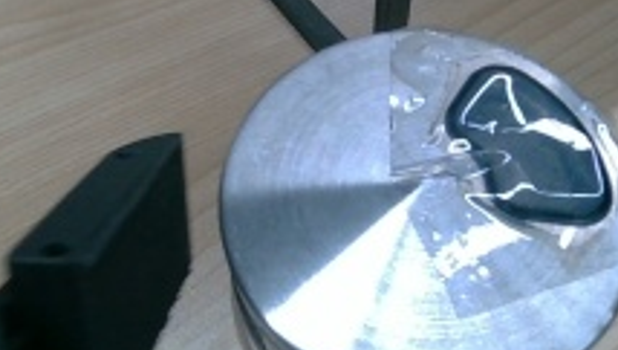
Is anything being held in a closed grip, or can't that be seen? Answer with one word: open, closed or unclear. Unclear
Depth of the spot at pixel column 463, row 345 from the viewer, in centimeters? 8.2 centimeters.
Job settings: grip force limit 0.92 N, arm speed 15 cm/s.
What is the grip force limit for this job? 0.92 N
I want to know how far the spot at pixel column 506, row 339 is from the camera. In centimeters, please. 8.6 centimeters.
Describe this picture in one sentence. A round, shiny metal object with a dark piece under clear tape on its top sits on a light wood-grain surface, with black parts at the left and top edges.
Would the spot at pixel column 160, row 53 be farther from the viewpoint than the spot at pixel column 486, row 192? Answer yes or no. Yes.
How far away from the viewer does the brushed metal lid @ column 417, row 221 sit, in centimeters? 8.4 centimeters.
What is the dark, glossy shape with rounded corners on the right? A dark piece covered by clear tape
